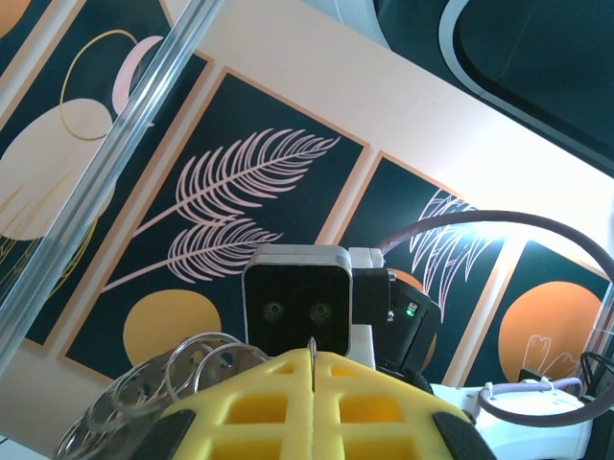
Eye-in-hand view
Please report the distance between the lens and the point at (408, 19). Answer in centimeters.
225.7

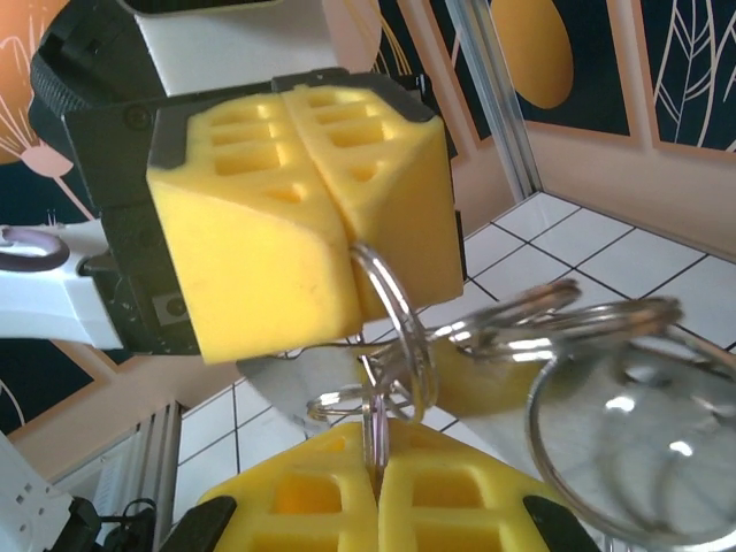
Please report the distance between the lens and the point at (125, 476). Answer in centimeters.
67.7

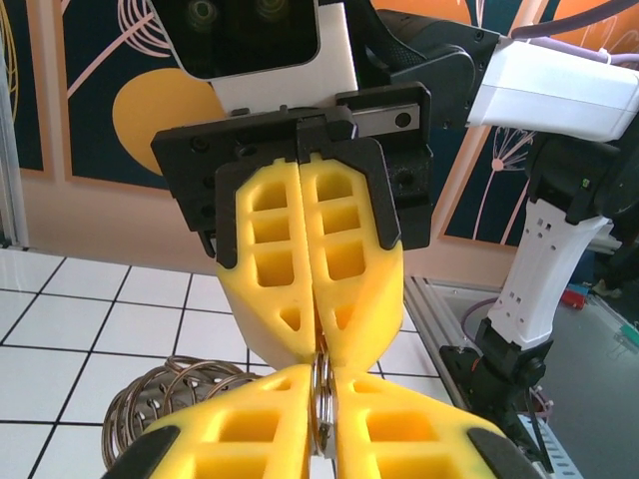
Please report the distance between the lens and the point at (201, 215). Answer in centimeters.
15.7

